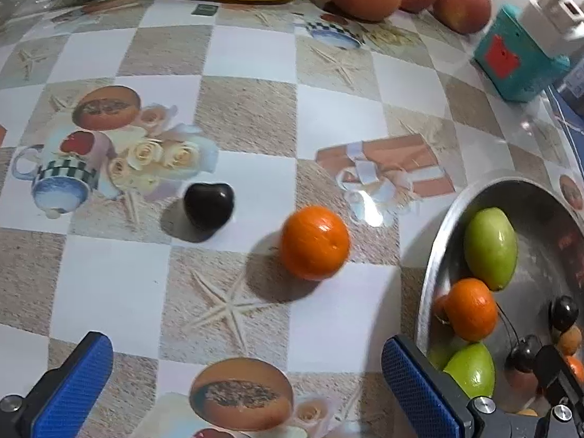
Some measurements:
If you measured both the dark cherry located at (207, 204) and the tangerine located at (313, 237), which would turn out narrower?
the dark cherry
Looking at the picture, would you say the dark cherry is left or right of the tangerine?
left
